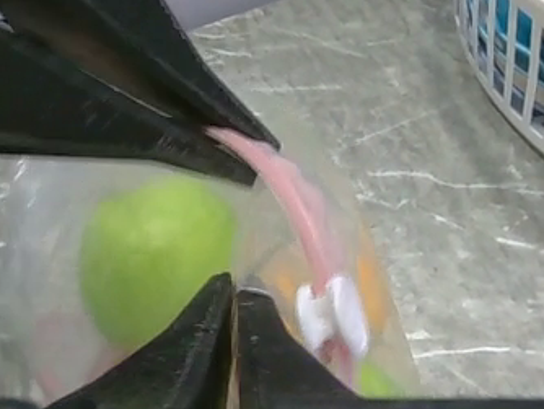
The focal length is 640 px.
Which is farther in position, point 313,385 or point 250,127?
point 250,127

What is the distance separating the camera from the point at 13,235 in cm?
51.4

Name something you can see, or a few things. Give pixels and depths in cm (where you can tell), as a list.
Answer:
- lime-green ball [153,256]
- white slider [329,312]: 11.8 cm

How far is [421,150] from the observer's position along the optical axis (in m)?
0.490

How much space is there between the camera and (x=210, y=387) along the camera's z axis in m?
0.084

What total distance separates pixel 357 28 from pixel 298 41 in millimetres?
53

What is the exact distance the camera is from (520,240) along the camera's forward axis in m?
0.436

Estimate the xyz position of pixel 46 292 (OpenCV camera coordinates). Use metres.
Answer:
(-0.171, 0.067, 0.479)

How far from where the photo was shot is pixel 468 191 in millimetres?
464

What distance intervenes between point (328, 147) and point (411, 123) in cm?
6.8

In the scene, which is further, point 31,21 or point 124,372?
point 31,21

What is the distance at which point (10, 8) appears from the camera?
10.9 centimetres

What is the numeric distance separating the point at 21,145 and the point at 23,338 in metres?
0.385

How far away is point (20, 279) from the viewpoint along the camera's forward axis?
1.603 ft

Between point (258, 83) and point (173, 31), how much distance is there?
435mm

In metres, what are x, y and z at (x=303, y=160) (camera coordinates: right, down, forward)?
(0.024, -0.034, 0.504)

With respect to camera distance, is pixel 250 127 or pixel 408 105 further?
pixel 408 105

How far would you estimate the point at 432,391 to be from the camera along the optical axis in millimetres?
391
